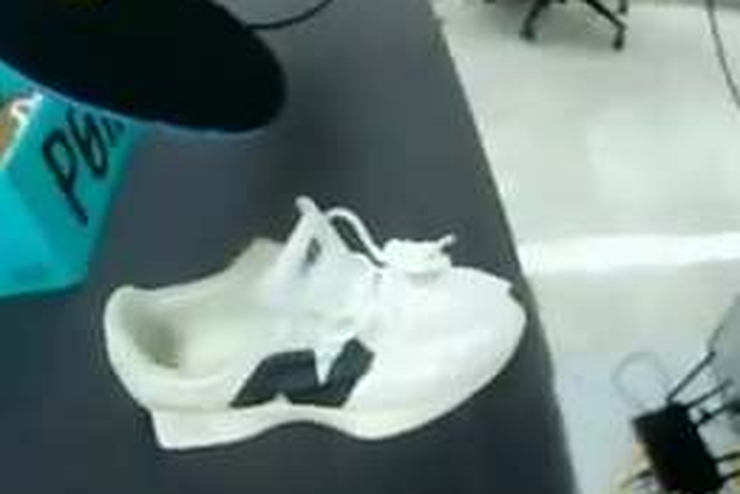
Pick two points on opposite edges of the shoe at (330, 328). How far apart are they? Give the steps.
True size ≈ 23.8 cm
Opposite edges: (150, 417), (455, 267)
Apparent size = √((455 - 150)² + (417 - 267)²) = 340 px
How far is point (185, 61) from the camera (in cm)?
22.5
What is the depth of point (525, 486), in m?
0.395
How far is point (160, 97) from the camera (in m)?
0.215
